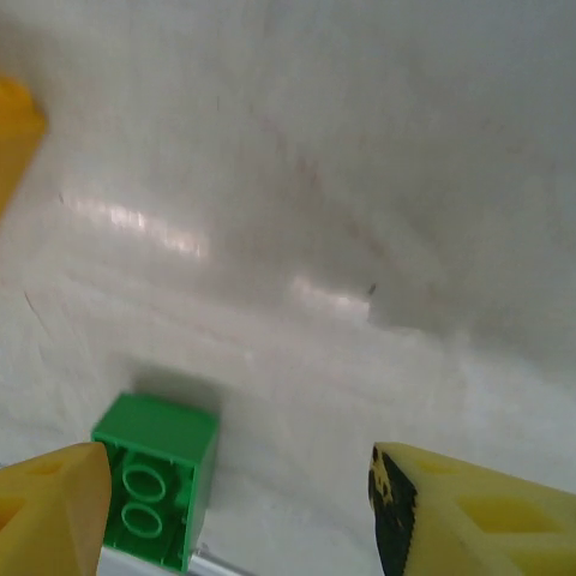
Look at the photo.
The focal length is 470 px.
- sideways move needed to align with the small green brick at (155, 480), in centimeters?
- left 2.4 centimeters
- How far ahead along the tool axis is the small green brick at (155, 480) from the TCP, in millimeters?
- 31 millimeters
